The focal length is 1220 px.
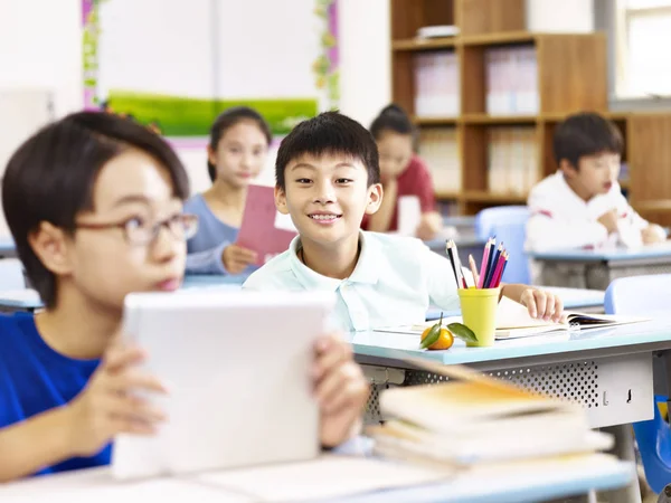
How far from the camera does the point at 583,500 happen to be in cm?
145

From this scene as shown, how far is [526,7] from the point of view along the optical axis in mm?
7277

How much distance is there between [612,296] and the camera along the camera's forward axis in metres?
2.92

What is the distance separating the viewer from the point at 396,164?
19.0 ft

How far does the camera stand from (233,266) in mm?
3963

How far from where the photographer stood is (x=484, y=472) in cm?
124

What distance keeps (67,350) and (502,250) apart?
1.09 meters

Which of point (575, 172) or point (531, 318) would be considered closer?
point (531, 318)

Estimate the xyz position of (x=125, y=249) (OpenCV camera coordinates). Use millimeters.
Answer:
(-232, -2, 1351)

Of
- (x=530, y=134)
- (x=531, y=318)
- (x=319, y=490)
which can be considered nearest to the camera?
(x=319, y=490)

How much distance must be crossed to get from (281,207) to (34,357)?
4.63 feet

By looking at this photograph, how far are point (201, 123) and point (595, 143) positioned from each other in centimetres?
217

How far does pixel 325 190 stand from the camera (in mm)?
2654

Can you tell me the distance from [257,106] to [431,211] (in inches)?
48.3

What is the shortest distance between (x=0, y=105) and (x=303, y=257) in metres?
3.31

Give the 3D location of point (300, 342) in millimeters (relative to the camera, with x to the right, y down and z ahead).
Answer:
(-36, 94, 1260)

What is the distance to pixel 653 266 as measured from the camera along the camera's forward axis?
15.6 ft

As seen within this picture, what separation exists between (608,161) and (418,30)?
109 inches

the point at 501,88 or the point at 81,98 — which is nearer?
the point at 81,98

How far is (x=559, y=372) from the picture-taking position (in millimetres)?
2482

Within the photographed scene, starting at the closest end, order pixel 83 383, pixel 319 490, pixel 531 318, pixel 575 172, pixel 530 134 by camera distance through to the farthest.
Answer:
pixel 319 490 < pixel 83 383 < pixel 531 318 < pixel 575 172 < pixel 530 134

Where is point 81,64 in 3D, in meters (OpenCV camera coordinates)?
(-1.24, -0.91, 5.96)

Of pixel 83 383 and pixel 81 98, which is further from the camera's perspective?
pixel 81 98
